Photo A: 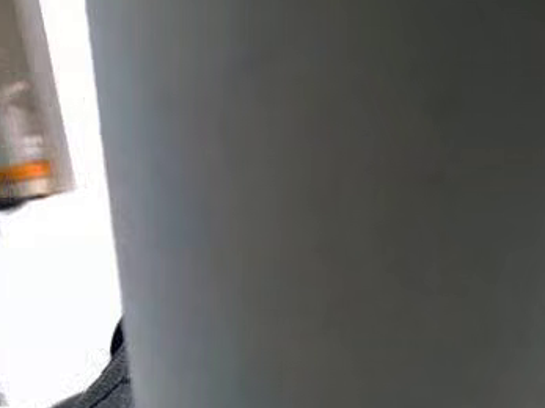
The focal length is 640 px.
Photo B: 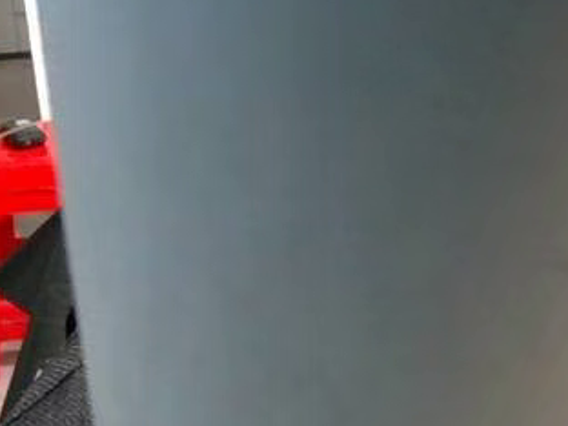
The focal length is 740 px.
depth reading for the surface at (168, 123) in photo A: 2 inches
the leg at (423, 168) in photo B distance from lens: 2 inches
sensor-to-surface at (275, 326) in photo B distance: 2 inches
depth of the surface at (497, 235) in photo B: 2 inches
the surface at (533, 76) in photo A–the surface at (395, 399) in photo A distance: 1 inch
